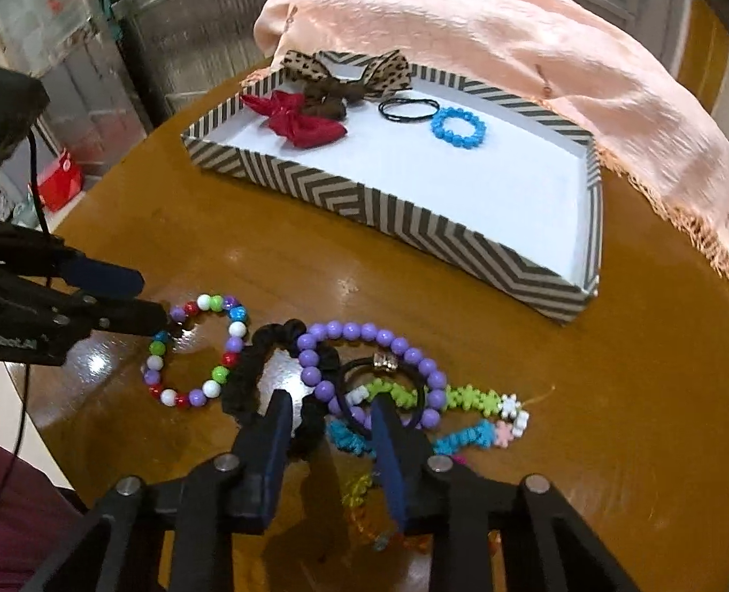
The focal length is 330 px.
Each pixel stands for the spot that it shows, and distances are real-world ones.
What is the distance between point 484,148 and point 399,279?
170 millimetres

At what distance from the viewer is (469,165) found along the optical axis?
0.249 metres

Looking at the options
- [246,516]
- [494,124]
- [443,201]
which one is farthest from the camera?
[494,124]

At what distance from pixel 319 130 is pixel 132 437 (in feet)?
0.881

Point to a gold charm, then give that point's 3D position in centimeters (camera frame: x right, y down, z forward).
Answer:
(385,362), at (1.1, 3.2, 15.9)

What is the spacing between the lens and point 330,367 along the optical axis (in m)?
0.152

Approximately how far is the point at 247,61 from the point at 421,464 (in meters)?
1.078

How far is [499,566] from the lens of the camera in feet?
0.354

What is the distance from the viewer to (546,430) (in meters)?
0.145

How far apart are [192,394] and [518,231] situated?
231 millimetres

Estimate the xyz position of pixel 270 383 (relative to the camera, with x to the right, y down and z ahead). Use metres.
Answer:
(-0.048, 0.045, 0.159)

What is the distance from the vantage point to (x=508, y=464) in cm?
13.7

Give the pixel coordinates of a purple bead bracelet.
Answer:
(369, 331)

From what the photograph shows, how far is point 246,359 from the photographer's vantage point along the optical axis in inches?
6.26

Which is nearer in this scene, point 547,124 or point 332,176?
point 332,176

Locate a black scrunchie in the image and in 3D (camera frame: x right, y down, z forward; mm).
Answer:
(240, 378), at (-61, 41, 151)

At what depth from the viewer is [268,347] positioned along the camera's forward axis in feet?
0.543

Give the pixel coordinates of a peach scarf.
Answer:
(556, 58)

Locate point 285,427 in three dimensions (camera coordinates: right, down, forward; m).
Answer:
(-0.024, 0.041, 0.096)

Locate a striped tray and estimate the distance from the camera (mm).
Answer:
(396, 207), 180 mm

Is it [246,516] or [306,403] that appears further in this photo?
[306,403]

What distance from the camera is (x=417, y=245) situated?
0.198 m
